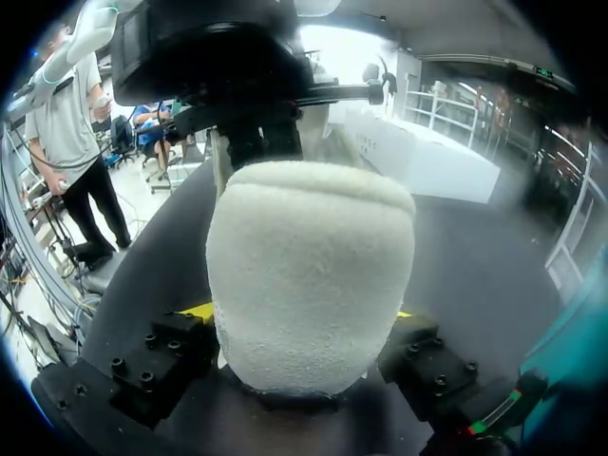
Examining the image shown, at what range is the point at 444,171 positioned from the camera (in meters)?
0.271

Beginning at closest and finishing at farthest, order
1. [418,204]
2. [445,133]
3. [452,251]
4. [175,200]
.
[452,251] → [175,200] → [418,204] → [445,133]

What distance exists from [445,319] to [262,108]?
0.672ft

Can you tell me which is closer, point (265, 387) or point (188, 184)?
point (265, 387)

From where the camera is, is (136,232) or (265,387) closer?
(265,387)

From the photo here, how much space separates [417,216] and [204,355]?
0.284 metres

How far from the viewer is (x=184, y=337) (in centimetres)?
6.0

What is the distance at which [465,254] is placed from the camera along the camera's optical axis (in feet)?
0.612

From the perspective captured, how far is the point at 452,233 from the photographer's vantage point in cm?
21.9

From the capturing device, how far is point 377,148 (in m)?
0.371

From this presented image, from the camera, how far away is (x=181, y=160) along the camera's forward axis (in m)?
1.649

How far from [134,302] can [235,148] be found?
0.152m

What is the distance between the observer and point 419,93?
3007 mm

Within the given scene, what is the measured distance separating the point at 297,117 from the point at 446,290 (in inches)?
7.56

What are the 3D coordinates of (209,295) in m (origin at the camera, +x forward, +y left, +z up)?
(0.140, 0.069, -0.052)

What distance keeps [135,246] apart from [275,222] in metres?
0.219

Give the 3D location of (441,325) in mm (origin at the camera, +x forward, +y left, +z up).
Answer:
(119, -117, -79)

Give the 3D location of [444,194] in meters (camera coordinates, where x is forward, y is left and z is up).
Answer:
(0.301, -0.276, 0.066)

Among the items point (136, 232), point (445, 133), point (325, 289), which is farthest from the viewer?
point (445, 133)

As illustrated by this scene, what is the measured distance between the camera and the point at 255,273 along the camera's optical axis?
0.053 metres

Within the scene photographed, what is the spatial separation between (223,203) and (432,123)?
4.350m

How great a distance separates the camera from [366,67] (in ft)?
9.781

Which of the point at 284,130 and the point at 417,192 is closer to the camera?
the point at 284,130
